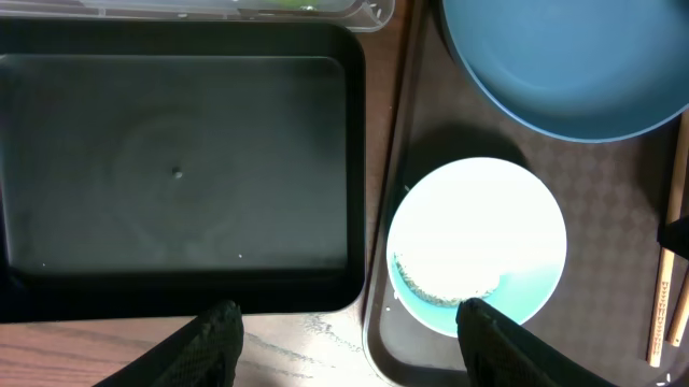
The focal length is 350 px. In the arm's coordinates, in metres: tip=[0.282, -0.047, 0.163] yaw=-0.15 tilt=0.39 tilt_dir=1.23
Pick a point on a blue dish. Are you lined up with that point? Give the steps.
Blue dish: pixel (577, 63)
Going straight down, the gripper lands at: (327, 222)
Error right in the image ≈ 0.190 m
Error up in the image ≈ 0.123 m
Image right, in the arm's axes = (cos(yaw), sin(yaw)) = (cos(-0.15), sin(-0.15)) = (0.989, -0.149)
Image up, in the arm's axes = (-sin(yaw), cos(yaw)) = (0.149, 0.989)
Move = error right × image right + error up × image up = 0.190 × (0.989, -0.149) + 0.123 × (0.149, 0.989) = (0.206, 0.093) m
New position = tip + move = (0.282, -0.047) + (0.206, 0.093) = (0.488, 0.046) m
Length of the move = √(0.206² + 0.093²) = 0.226 m
Lined up (within 0.02 m)? 0.226 ≥ 0.02, so no
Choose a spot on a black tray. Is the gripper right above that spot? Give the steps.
Black tray: pixel (183, 123)
Going straight down, the gripper lands at: (327, 222)
Error right in the image ≈ -0.105 m
Error up in the image ≈ 0.073 m
Image right, in the arm's axes = (cos(yaw), sin(yaw)) = (cos(-0.15), sin(-0.15)) = (0.989, -0.149)
Image up, in the arm's axes = (-sin(yaw), cos(yaw)) = (0.149, 0.989)
Move = error right × image right + error up × image up = -0.105 × (0.989, -0.149) + 0.073 × (0.149, 0.989) = (-0.093, 0.088) m
New position = tip + move = (0.282, -0.047) + (-0.093, 0.088) = (0.189, 0.041) m
Length of the move = √((-0.093)² + 0.088²) = 0.128 m
Lined up (within 0.02 m)? 0.128 ≥ 0.02, so no
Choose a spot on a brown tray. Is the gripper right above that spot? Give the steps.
Brown tray: pixel (606, 178)
Going straight down, the gripper lands at: (327, 222)
Error right in the image ≈ 0.222 m
Error up in the image ≈ 0.035 m
Image right, in the arm's axes = (cos(yaw), sin(yaw)) = (cos(-0.15), sin(-0.15)) = (0.989, -0.149)
Image up, in the arm's axes = (-sin(yaw), cos(yaw)) = (0.149, 0.989)
Move = error right × image right + error up × image up = 0.222 × (0.989, -0.149) + 0.035 × (0.149, 0.989) = (0.225, 0.002) m
New position = tip + move = (0.282, -0.047) + (0.225, 0.002) = (0.507, -0.045) m
Length of the move = √(0.225² + 0.002²) = 0.225 m
Lined up (within 0.02 m)? 0.225 ≥ 0.02, so no
